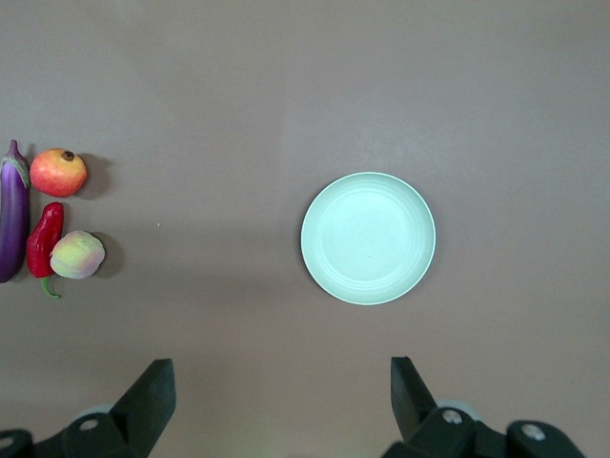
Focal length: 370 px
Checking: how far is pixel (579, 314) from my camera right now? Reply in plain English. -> Depth: 25.4 in.
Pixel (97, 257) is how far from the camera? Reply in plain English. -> It's roughly 24.9 in from the lens.
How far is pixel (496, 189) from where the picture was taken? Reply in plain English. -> It's about 24.5 in away.
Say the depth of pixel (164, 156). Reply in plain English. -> Its depth is about 25.2 in.
